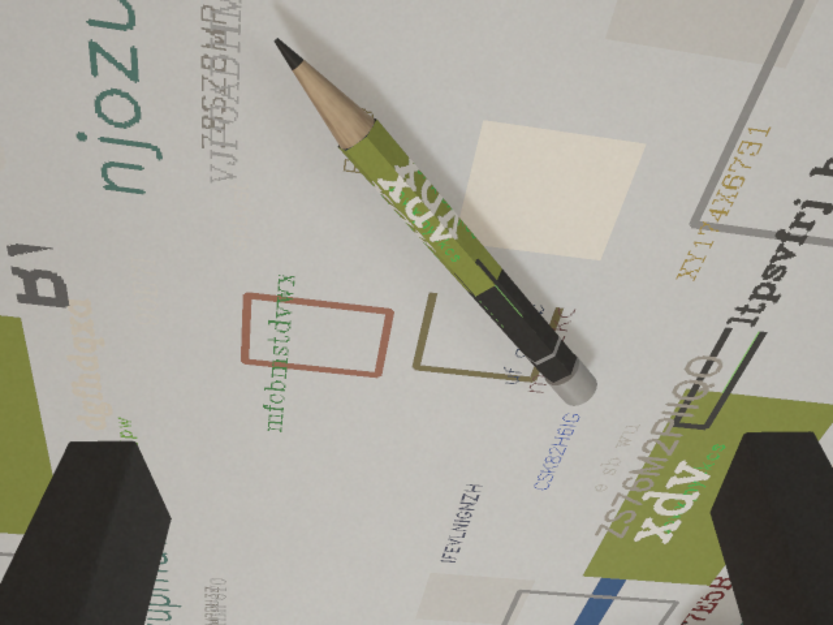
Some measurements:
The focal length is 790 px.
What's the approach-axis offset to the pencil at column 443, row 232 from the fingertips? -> Estimated 5.9 centimeters.
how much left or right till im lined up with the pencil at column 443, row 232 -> Estimate: 0.2 centimeters right.
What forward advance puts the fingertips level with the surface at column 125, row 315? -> Something like 6.5 centimeters.
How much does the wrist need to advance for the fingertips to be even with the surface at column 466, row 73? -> About 7.0 centimeters along the axis.
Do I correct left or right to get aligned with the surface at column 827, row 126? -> Right for the surface at column 827, row 126.
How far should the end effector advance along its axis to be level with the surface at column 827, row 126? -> 7.2 centimeters or so.
